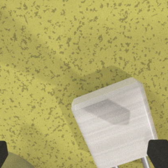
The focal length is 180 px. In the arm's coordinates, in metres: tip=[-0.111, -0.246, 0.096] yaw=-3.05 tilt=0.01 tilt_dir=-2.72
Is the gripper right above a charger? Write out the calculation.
Charger: pixel (116, 125)
Going straight down, the gripper lands at: (77, 118)
Error right in the picture ≈ 0.020 m
Error up in the picture ≈ 0.003 m
Picture right, in the arm's axes = (cos(yaw), sin(yaw)) = (cos(-3.05), sin(-3.05)) = (-0.996, -0.091)
Picture up, in the arm's axes = (-sin(yaw), cos(yaw)) = (0.091, -0.996)
Move = error right · picture right + error up · picture up = 0.020 · (-0.996, -0.091) + 0.003 · (0.091, -0.996) = (-0.020, -0.005) m
Goal = tip + move = (-0.111, -0.246) + (-0.020, -0.005) = (-0.131, -0.251) m
Length of the move = √((-0.020)² + (-0.005)²) = 0.021 m
Lined up (within 0.02 m)? 0.021 ≥ 0.02, so no
